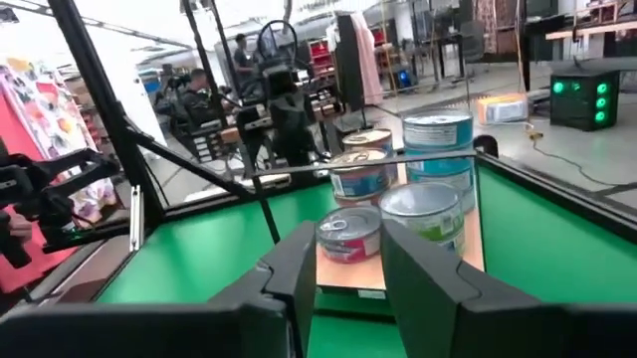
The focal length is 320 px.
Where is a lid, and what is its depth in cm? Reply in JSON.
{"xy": [419, 199], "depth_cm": 34.1}
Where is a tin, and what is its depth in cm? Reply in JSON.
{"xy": [348, 229], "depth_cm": 38.3}
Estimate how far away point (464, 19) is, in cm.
420.0
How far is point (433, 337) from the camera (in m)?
0.071
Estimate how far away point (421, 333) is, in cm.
7.7
